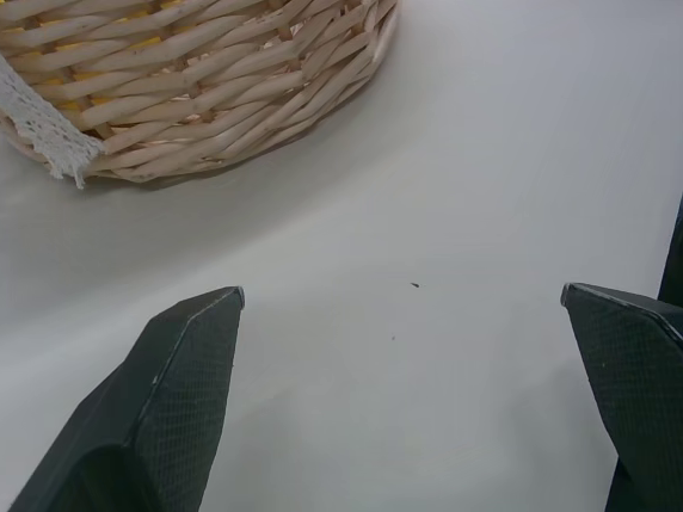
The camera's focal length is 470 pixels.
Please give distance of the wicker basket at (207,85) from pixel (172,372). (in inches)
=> 4.6
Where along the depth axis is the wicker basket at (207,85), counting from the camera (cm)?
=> 15.6
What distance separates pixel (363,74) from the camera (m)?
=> 0.186
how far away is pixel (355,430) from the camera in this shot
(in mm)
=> 116
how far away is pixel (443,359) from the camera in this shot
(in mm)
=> 124
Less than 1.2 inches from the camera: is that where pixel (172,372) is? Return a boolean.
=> False
